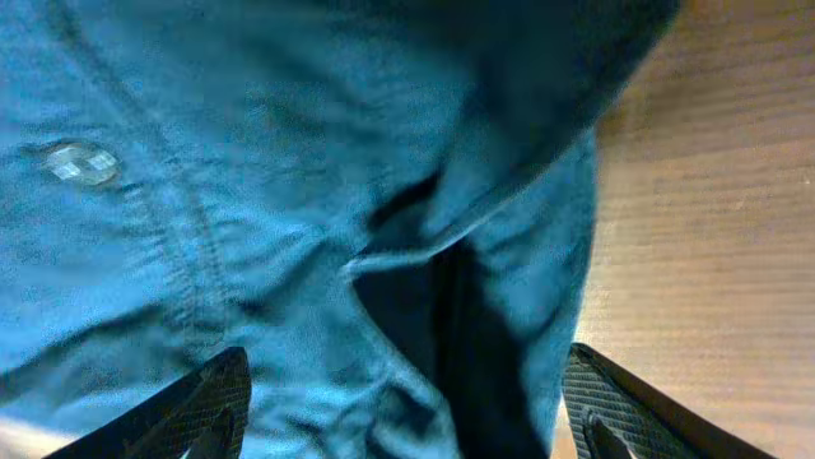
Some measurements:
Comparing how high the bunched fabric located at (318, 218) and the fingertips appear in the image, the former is higher.
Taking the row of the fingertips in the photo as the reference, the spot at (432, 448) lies below it.
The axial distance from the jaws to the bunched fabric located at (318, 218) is 3.3cm.
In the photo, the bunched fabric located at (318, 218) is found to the left of the gripper.
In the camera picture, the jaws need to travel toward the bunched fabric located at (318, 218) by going up.
